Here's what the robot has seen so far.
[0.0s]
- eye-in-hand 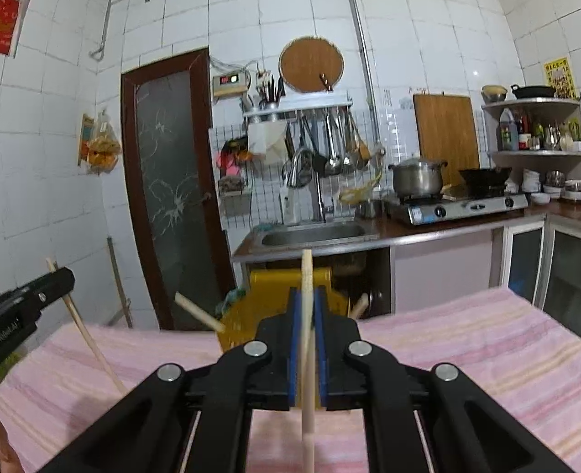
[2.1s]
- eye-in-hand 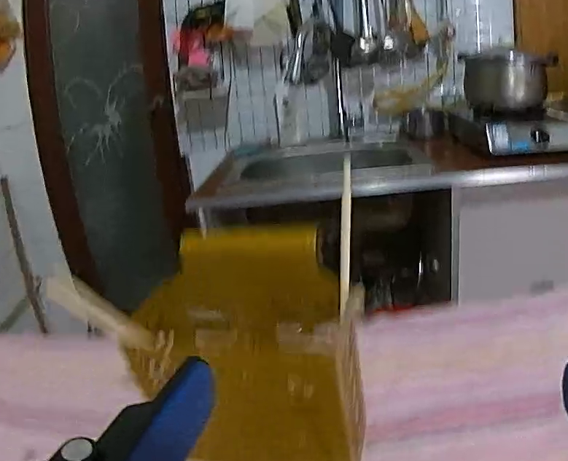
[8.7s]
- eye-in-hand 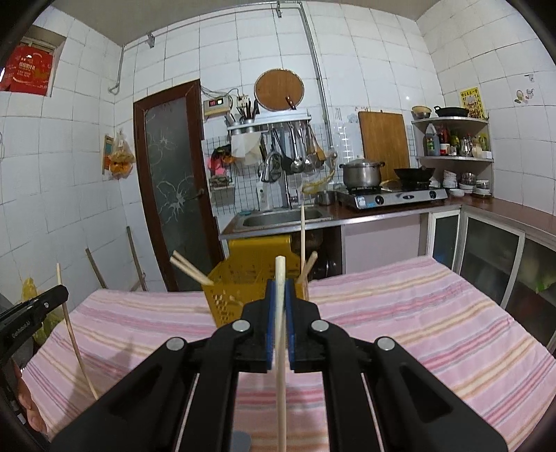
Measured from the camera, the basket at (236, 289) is 0.29m away.
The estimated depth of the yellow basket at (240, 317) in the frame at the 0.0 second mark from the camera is 0.36m.
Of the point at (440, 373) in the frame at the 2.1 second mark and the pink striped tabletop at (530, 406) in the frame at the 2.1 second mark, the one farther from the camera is the point at (440, 373) in the frame at the 2.1 second mark.
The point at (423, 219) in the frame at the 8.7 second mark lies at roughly 1.10m from the camera.
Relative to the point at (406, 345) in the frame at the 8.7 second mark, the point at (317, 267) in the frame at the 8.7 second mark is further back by 1.22m.
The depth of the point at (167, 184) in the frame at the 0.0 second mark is 1.61m.
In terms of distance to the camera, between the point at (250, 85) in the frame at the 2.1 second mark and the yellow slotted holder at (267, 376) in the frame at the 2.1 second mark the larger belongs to the point at (250, 85) in the frame at the 2.1 second mark.
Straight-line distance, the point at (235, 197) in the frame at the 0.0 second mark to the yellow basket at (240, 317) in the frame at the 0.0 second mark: 1.29m.
